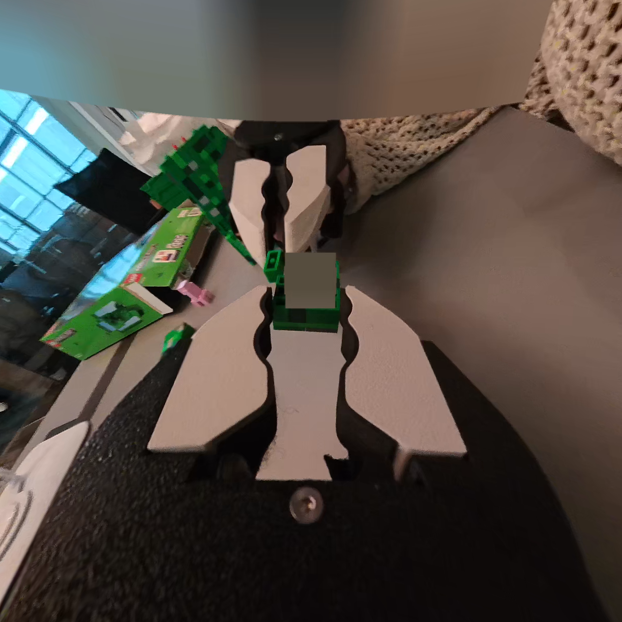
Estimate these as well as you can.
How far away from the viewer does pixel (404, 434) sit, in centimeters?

6.6

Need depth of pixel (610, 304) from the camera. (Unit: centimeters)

12.9

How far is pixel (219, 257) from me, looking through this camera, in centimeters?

45.8

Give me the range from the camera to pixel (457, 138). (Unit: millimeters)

262

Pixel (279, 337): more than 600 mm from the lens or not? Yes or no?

No

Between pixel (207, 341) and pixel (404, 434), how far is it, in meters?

0.064

